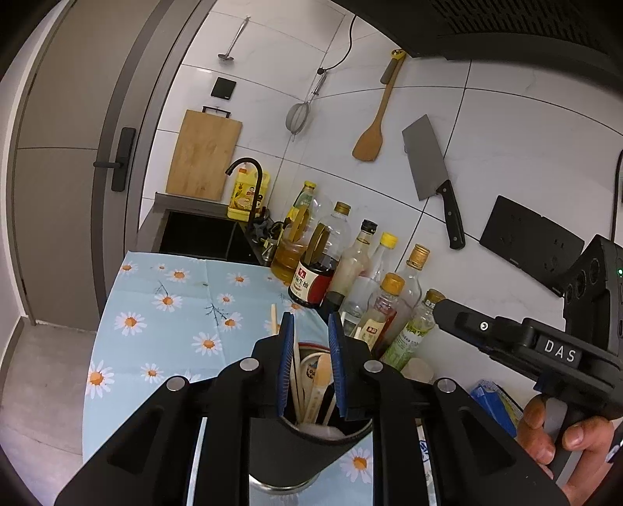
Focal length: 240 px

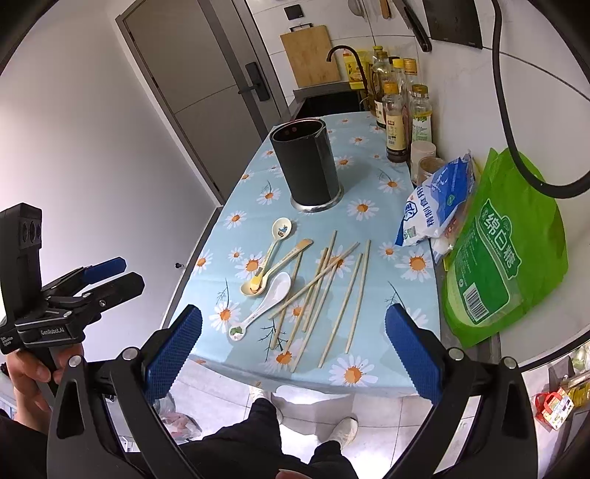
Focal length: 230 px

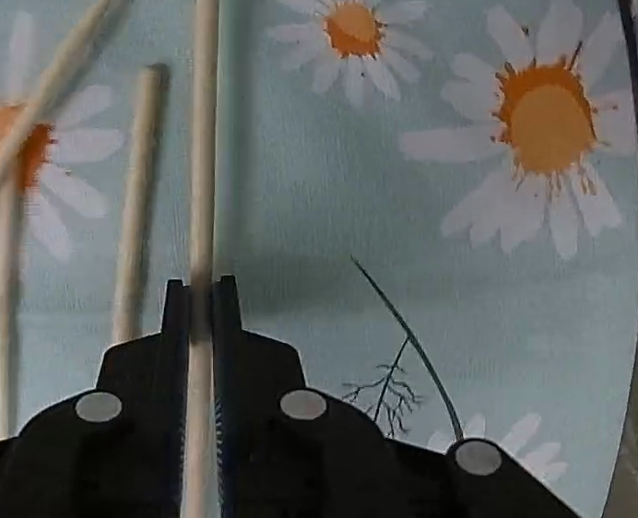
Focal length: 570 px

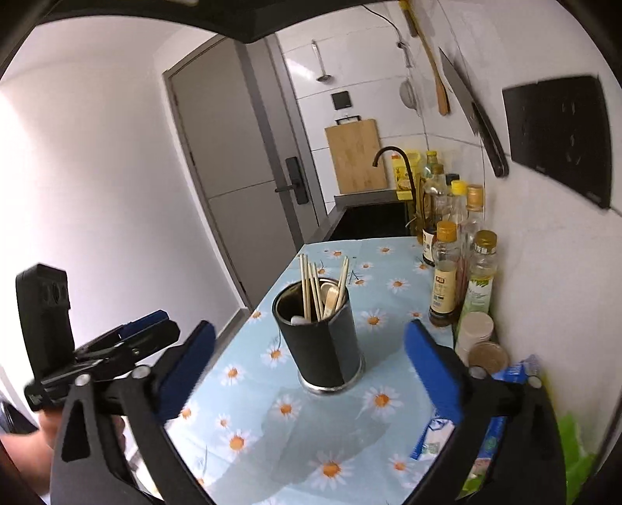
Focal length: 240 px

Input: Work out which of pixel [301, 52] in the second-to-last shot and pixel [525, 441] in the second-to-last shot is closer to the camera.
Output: pixel [301, 52] in the second-to-last shot
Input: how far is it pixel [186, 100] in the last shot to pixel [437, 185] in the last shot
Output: 1636 mm
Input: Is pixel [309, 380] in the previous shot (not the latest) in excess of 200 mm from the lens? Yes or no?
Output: no
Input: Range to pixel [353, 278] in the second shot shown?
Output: 341 mm
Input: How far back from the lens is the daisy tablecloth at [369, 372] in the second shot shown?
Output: 247 mm
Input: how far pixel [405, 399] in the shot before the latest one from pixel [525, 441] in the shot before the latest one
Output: 40 mm
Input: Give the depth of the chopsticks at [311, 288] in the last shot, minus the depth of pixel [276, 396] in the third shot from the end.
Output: -632 mm
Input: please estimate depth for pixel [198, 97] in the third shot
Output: 125 mm
